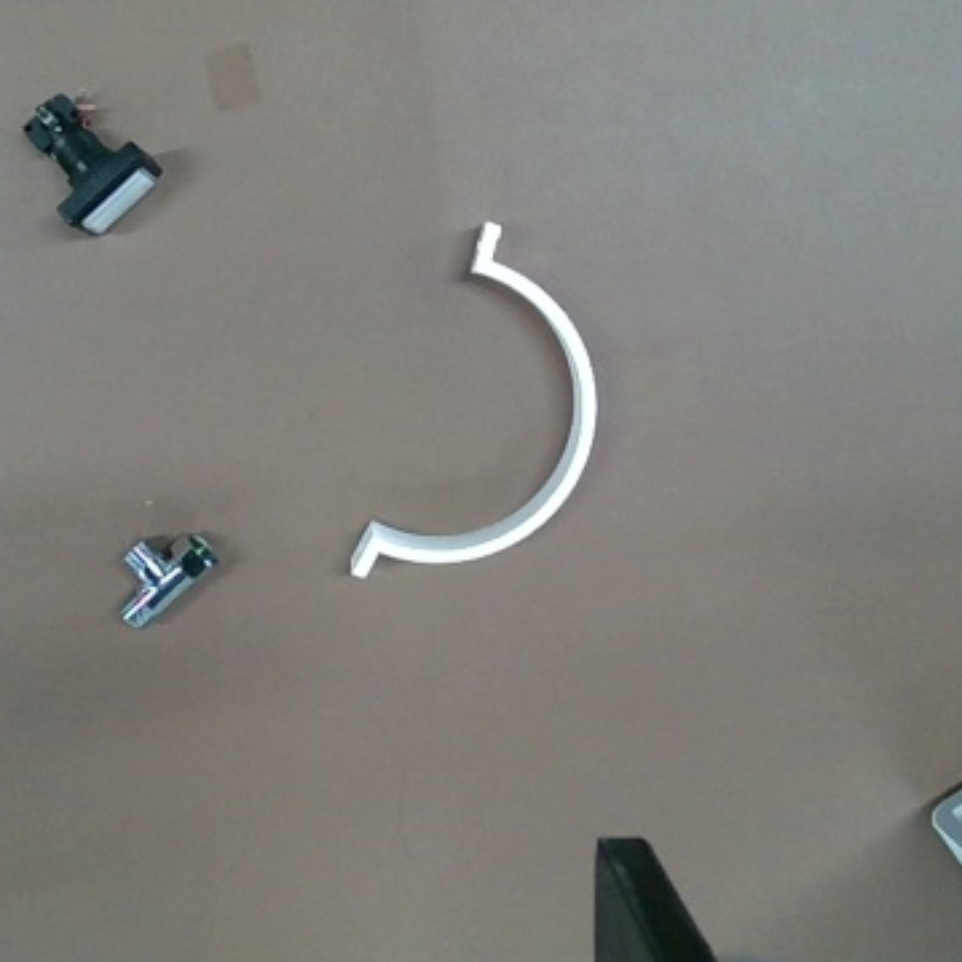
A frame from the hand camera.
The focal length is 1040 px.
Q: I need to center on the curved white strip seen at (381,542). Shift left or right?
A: right
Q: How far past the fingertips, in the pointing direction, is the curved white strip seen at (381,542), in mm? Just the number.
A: 389
